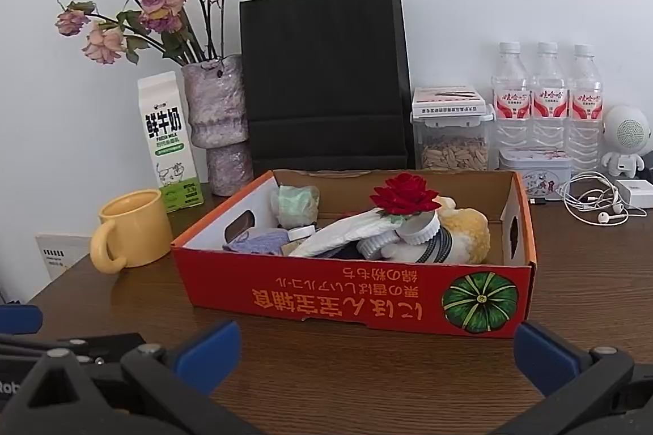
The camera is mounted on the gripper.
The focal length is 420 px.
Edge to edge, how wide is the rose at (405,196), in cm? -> I'd put it at 5.0 centimeters.
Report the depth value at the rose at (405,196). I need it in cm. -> 37.4 centimeters, roughly.
